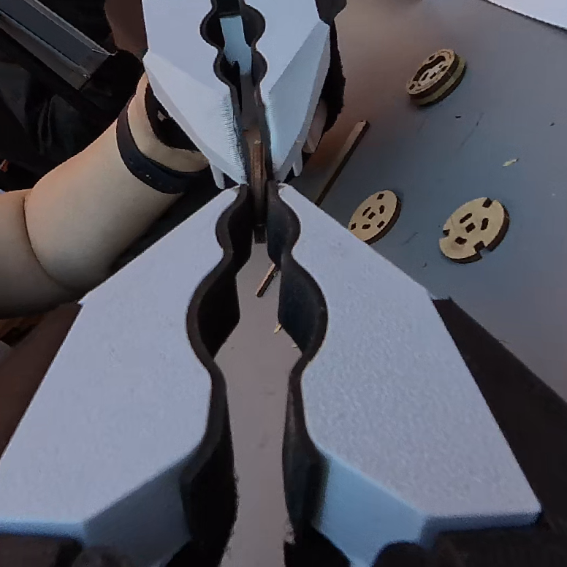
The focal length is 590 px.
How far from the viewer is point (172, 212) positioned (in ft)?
1.29

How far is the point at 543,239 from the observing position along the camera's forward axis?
0.17 metres

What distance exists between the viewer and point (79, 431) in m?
0.07

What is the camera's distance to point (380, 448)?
7.4cm

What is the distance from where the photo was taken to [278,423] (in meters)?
0.22

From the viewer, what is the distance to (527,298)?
169 mm

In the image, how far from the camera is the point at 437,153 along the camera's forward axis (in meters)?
0.24

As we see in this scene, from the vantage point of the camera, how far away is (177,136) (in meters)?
0.25
